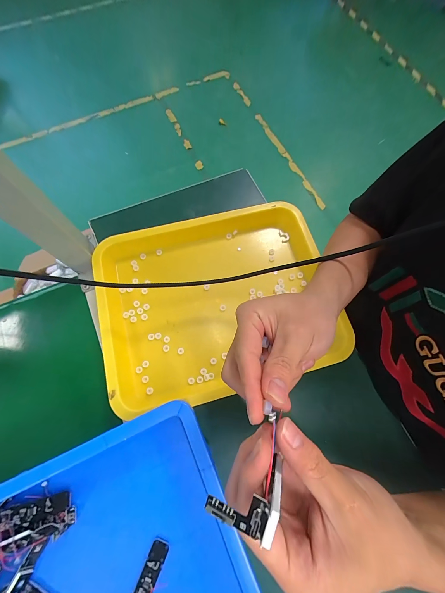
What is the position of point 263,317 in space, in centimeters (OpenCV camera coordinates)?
(3.2, 1.6, 18.6)

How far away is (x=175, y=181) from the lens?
1643 mm

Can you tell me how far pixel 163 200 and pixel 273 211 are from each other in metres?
0.19

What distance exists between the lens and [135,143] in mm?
1488

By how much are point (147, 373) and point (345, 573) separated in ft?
0.88

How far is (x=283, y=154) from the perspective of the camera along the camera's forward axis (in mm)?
1444

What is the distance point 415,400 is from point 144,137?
1796mm

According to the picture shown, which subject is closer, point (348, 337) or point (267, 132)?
point (348, 337)

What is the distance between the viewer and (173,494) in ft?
0.96

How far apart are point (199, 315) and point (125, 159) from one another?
5.204ft

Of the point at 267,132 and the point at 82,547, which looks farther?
the point at 267,132

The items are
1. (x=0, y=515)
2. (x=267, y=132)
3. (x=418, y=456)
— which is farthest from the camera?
(x=267, y=132)

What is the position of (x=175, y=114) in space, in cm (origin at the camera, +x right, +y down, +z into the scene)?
(-32.0, -122.7, 162.1)

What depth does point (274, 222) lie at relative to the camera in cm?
39.2

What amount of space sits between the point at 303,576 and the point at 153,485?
0.770 ft

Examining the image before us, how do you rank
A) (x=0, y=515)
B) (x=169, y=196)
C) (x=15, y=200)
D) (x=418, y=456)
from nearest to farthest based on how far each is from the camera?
1. (x=15, y=200)
2. (x=0, y=515)
3. (x=418, y=456)
4. (x=169, y=196)

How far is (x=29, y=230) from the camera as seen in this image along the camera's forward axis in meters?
0.27

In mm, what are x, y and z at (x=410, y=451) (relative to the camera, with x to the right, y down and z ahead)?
(243, 201, 311)

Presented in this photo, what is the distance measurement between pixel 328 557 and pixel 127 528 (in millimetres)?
266

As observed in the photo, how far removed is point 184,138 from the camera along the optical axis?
156.8cm

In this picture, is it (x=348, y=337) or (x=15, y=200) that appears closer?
(x=15, y=200)

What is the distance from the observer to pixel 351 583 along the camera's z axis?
0.401 ft

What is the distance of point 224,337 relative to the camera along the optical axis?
34.7 cm
